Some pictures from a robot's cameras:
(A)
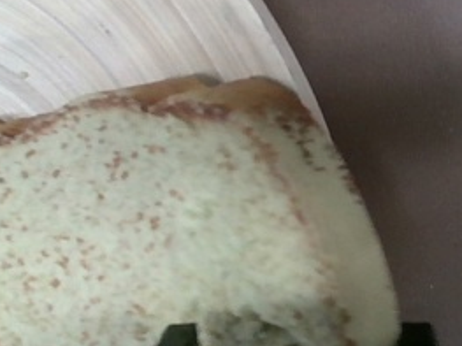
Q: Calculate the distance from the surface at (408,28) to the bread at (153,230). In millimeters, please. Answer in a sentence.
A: I'd say 83 mm.
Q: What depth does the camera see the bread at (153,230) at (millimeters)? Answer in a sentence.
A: It's 168 mm away.
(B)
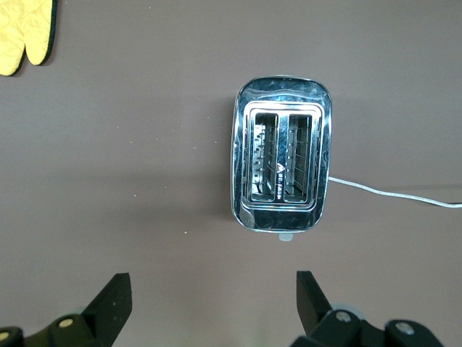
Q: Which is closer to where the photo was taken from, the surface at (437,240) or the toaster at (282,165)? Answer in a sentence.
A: It's the toaster at (282,165).
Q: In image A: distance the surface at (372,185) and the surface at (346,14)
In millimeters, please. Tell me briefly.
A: Best guess: 48 mm.
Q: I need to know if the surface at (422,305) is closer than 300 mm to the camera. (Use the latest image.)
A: No.
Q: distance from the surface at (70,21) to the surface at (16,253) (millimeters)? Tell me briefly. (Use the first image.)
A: 67 mm or so.
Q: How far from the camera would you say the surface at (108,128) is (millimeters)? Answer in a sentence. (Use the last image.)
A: That's 615 mm.
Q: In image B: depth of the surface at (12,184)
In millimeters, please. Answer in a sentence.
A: It's roughly 639 mm from the lens.
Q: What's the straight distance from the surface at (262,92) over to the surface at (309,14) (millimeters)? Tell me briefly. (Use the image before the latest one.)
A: approx 43 mm
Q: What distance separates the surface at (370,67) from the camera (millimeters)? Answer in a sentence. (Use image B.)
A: It's about 581 mm away.
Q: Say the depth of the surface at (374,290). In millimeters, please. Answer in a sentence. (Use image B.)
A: It's 645 mm away.
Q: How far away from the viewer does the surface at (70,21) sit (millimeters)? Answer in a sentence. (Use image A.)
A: It's roughly 204 mm from the lens.
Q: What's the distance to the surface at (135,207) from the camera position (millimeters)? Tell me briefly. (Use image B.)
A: Depth: 637 mm.
